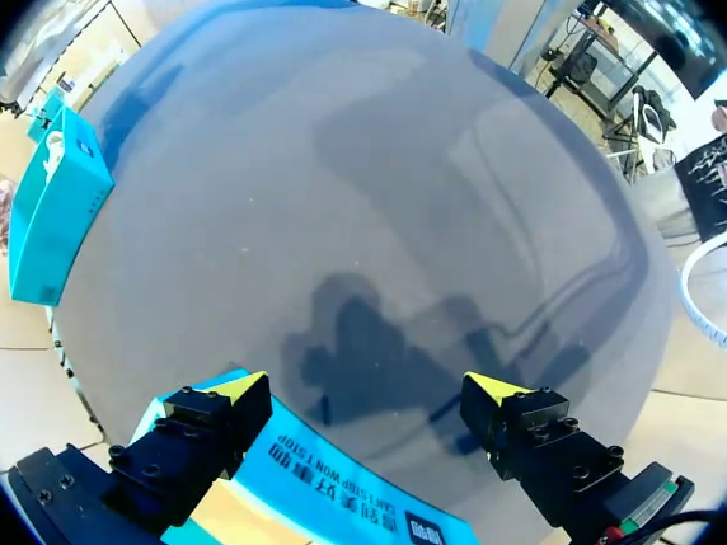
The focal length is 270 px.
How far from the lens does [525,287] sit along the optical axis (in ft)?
0.909

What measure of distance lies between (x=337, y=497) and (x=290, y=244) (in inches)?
10.00

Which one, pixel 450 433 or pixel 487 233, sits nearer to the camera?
pixel 450 433

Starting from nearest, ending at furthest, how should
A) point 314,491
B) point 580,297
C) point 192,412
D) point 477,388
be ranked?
point 192,412 < point 477,388 < point 314,491 < point 580,297

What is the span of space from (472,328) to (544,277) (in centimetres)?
12.0

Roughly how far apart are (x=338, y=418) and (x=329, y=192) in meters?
0.249

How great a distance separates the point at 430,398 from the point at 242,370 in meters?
0.205

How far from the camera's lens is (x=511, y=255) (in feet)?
0.930

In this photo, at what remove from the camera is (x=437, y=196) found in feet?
0.967

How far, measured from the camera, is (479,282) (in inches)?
10.95

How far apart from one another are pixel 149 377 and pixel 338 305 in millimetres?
285

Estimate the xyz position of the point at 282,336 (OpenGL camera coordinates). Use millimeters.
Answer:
(-85, -66, -268)

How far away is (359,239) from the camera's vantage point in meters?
0.285

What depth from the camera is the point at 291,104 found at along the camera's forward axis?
0.320 metres

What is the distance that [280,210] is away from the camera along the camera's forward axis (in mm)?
291

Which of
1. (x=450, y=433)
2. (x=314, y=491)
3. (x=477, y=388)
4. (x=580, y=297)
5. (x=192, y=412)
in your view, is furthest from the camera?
(x=580, y=297)

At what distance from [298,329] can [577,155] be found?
50.0cm

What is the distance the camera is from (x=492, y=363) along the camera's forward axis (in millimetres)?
263

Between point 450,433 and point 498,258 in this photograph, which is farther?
point 498,258

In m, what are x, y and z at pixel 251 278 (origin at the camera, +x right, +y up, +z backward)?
(-0.124, -0.007, -0.278)

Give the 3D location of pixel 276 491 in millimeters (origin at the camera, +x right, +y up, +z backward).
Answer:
(-60, -148, -131)

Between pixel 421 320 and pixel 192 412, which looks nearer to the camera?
pixel 192 412

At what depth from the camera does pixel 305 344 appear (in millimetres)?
267
